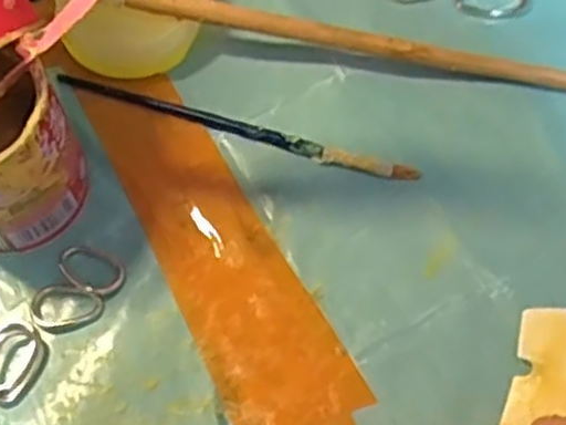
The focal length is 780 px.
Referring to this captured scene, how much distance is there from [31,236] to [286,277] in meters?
0.105

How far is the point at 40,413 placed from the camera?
29.5 cm

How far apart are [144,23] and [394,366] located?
0.610ft

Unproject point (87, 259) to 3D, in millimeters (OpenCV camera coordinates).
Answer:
(-81, 19, 320)

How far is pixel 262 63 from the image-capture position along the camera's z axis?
36.2 centimetres

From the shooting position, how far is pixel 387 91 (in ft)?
1.162

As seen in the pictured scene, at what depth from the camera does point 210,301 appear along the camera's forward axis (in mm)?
315

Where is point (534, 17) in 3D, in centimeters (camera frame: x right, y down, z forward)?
(11.9, -9.2, 37.4)

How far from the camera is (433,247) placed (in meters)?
0.326

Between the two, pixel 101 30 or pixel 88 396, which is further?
pixel 101 30

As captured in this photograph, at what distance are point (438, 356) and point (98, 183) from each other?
160 mm

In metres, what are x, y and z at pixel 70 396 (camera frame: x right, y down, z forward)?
(-0.082, 0.071, 0.297)

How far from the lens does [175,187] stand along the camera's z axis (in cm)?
33.5

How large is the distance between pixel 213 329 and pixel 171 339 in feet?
0.056

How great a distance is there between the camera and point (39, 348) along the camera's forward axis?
306 millimetres

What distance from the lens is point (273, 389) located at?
30.2cm

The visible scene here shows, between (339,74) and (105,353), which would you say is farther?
(339,74)

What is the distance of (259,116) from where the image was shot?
0.353 m

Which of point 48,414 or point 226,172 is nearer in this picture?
point 48,414

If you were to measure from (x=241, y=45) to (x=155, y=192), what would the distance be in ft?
0.273

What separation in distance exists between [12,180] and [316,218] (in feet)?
0.412
